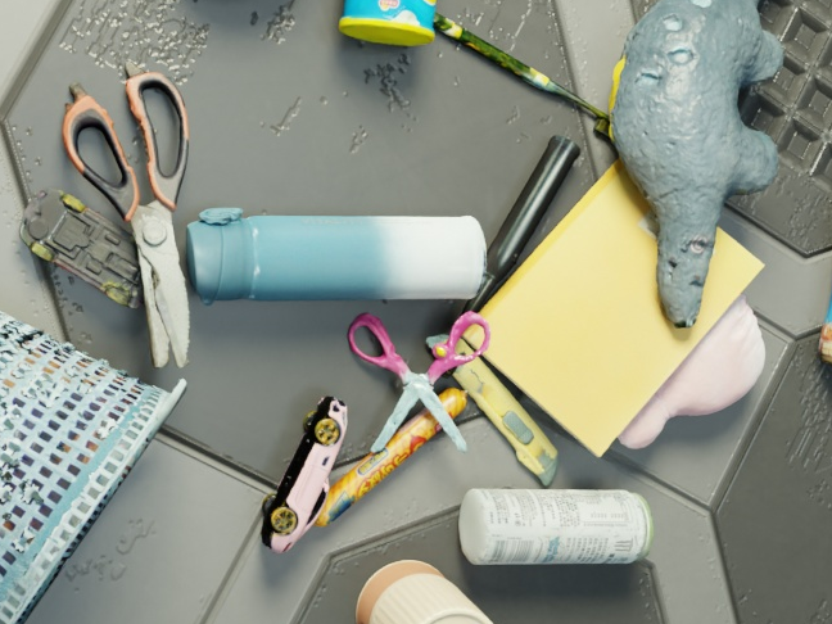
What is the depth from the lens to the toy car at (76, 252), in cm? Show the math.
Edges: (22, 215), (141, 284)
True size across the view ≈ 9.8 cm
Size in the image = √((141 - 22)² + (284 - 215)²) = 138 px
Focal length ≈ 1180 px
Depth = focal length · true size / size in the image = 1180 · 9.8 / 138 = 83.8 cm
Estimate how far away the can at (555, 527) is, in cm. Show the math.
Edges: (458, 527), (653, 527)
True size across the view ≈ 15.5 cm
Size in the image = 653 - 458 = 195 px
Depth = focal length · true size / size in the image = 1180 · 15.5 / 195 = 93.8 cm
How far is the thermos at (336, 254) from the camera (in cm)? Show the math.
Edges: (188, 254), (485, 254)
True size across the view ≈ 21.9 cm
Size in the image = 485 - 188 = 297 px
Depth = focal length · true size / size in the image = 1180 · 21.9 / 297 = 87.0 cm
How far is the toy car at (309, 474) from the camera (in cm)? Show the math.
Edges: (344, 403), (269, 549)
True size across the view ≈ 12.2 cm
Size in the image = √((344 - 269)² + (549 - 403)²) = 164 px
Depth = focal length · true size / size in the image = 1180 · 12.2 / 164 = 87.8 cm
